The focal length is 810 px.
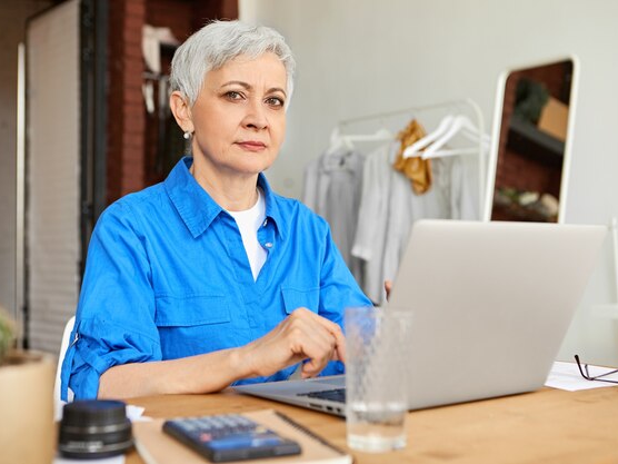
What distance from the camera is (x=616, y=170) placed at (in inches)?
122

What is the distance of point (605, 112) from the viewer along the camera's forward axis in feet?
10.3

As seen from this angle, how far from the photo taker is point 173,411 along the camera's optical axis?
105cm

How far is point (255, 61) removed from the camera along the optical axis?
5.49 ft

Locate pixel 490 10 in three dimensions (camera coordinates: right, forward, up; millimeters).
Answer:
(816, 3636, 994)

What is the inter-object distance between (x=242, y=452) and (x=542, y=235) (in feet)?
1.73

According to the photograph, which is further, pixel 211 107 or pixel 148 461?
pixel 211 107

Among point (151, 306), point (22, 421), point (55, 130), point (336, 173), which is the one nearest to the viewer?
point (22, 421)

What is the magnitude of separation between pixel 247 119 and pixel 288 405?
0.76m

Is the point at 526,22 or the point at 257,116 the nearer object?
the point at 257,116

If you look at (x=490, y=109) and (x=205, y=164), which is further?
(x=490, y=109)

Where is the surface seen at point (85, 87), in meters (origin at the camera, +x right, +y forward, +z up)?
(-1.29, 4.63, 0.83)

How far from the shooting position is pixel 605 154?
10.3 feet

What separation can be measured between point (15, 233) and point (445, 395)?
20.2 ft

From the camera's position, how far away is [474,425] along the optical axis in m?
0.99

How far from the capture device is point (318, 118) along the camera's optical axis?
189 inches

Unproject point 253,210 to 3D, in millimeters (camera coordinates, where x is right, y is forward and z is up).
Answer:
(-118, 1732, 45)

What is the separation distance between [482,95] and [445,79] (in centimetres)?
27

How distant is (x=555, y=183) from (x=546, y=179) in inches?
1.7

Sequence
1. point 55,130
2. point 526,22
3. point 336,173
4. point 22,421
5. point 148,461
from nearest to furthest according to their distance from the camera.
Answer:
point 22,421
point 148,461
point 526,22
point 336,173
point 55,130

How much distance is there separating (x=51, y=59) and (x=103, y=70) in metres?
0.44

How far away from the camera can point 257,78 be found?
1.68 metres

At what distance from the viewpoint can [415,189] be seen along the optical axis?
3.67m
